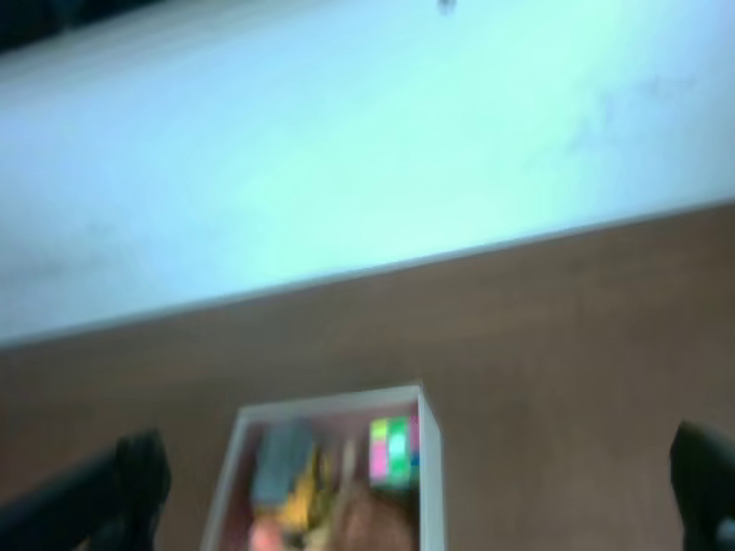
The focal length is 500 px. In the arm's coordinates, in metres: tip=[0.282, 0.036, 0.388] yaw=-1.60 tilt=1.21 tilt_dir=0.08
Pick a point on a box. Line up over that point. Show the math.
Box: at (340, 414)
Going straight down, the gripper lands: below the picture
Gap right in the picture ≈ -0.161 m
Gap up in the picture ≈ 0.204 m
Picture right, in the arm's axes = (cos(yaw), sin(yaw)) = (cos(-1.60), sin(-1.60)) = (-0.029, -1.000)
Picture up, in the arm's axes = (-sin(yaw), cos(yaw)) = (1.000, -0.029)
Move = gap right × picture right + gap up × picture up = -0.161 × (-0.029, -1.000) + 0.204 × (1.000, -0.029) = (0.209, 0.155) m
Goal = tip + move = (0.282, 0.036) + (0.209, 0.155) = (0.491, 0.191) m
Length of the move = √(0.209² + 0.155²) = 0.260 m
Lined up already (within 0.02 m)? 0.260 ≥ 0.02, so no
